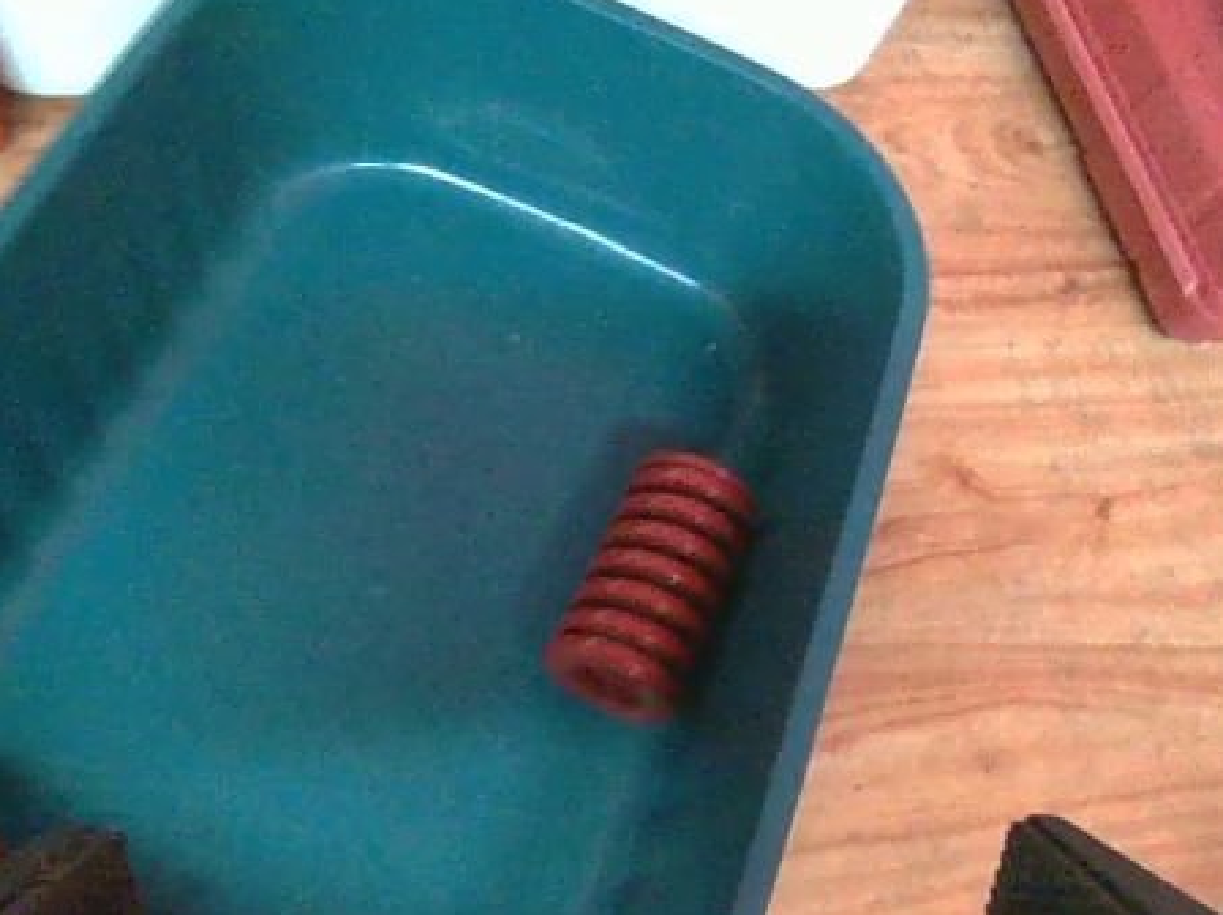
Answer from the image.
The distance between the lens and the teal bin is 9.1 in.
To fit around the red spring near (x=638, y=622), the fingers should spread 1.1 in.
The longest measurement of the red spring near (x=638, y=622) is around 2.3 in.
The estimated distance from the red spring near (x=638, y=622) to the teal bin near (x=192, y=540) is 3.9 in.
